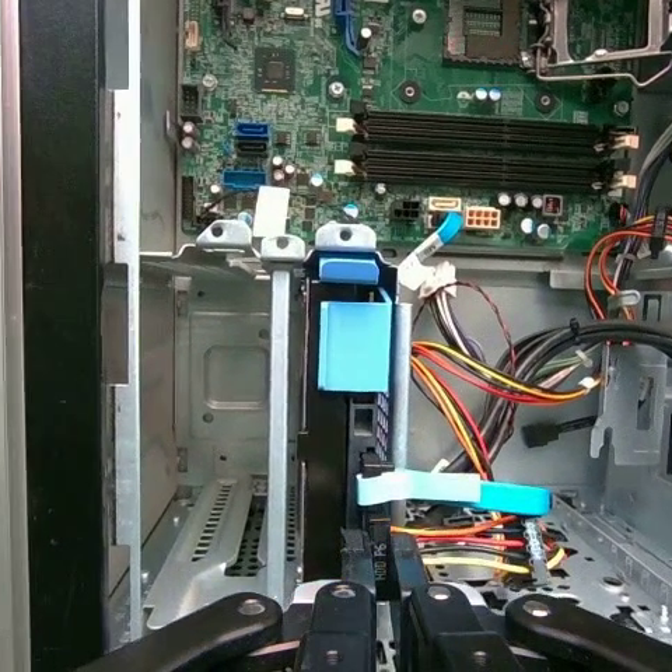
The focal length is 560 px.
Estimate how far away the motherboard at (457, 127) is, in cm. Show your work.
Physical size ≈ 23.8 cm
Edge pixels: (179, 127), (630, 127)
Apparent size = 630 − 179 = 451 px
Distance = focal length × physical size / apparent size = 560 × 23.8 / 451 = 29.6 cm
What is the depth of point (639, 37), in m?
0.291
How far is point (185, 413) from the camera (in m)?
0.313
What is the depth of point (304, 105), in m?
0.291
